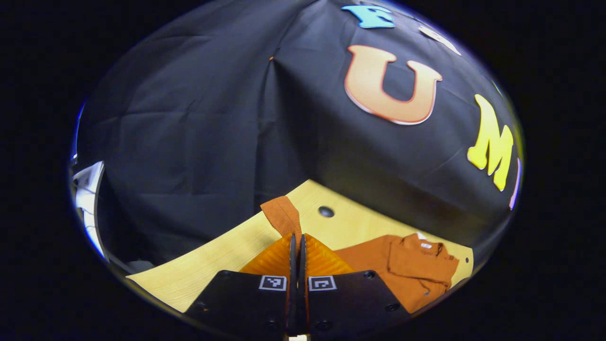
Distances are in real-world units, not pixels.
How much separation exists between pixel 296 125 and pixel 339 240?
404mm

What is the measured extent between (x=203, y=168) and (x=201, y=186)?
0.081 m

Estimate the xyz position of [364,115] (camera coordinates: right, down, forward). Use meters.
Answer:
(0.166, -0.177, 0.349)

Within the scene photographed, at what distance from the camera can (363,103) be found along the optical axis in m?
0.338

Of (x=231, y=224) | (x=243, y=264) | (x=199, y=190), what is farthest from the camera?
(x=231, y=224)

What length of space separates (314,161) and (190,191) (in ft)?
1.562

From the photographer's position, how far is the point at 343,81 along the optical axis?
1.109ft

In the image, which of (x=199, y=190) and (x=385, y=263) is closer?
(x=385, y=263)

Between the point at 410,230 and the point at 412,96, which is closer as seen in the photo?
the point at 412,96

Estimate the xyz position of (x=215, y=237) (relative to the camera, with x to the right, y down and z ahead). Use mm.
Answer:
(-412, 343, 578)

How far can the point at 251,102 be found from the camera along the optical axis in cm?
43.5

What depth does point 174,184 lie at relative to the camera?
405 millimetres

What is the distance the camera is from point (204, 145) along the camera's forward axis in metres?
0.420

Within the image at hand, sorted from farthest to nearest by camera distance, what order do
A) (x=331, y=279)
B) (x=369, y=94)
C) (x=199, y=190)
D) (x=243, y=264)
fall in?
(x=199, y=190) > (x=369, y=94) > (x=243, y=264) > (x=331, y=279)

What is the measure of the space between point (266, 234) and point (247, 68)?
1.836ft

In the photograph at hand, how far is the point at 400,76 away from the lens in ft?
0.867

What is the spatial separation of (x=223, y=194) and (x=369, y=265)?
1.791ft

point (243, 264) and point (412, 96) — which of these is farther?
point (412, 96)

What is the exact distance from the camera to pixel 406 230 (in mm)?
377

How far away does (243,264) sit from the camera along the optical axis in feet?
0.689

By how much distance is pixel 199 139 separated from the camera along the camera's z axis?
40.2 centimetres

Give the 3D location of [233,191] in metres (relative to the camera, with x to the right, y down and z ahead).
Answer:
(-0.265, 0.075, 0.546)

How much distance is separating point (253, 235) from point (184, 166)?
0.373m
